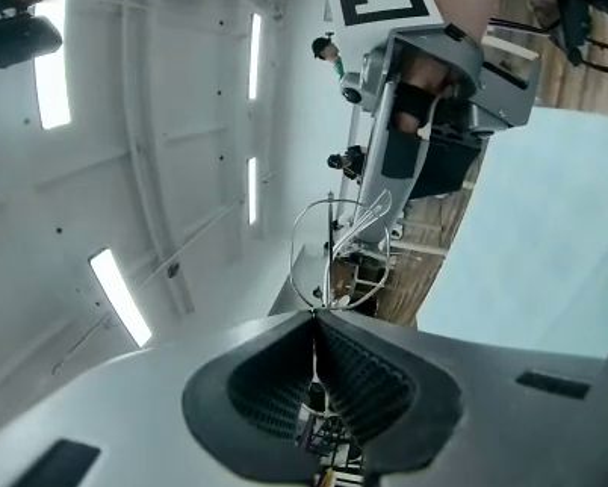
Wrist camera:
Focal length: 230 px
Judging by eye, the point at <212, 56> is 2.72 m from the camera.
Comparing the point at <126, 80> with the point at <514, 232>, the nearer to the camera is the point at <514, 232>.
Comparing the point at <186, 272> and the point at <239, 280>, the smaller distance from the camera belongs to the point at <186, 272>.
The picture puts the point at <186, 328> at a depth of 3.61 m.
